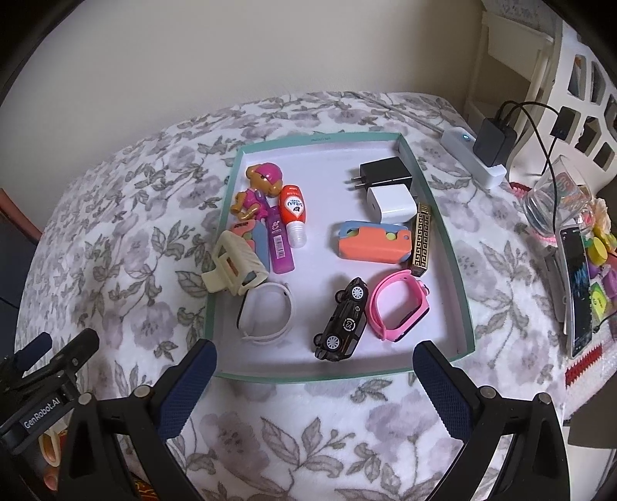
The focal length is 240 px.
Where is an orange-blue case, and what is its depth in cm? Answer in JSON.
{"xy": [372, 244], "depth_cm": 21.2}
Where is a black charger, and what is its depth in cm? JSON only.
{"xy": [384, 173], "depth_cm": 24.2}
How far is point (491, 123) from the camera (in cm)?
19.2
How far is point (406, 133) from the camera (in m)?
0.316
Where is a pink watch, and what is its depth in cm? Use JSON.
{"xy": [399, 305], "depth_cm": 20.7}
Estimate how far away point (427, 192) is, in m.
0.232
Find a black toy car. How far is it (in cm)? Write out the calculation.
Position in the image: (344, 320)
Edge pixels: (326, 360), (364, 282)
Apparent size = √((364 − 326)² + (360 − 282)²) = 87 px
Actual size ≈ 6.8 cm
Distance from the camera = focal length × actual size / apparent size = 240 × 6.8 / 87 = 18.8 cm
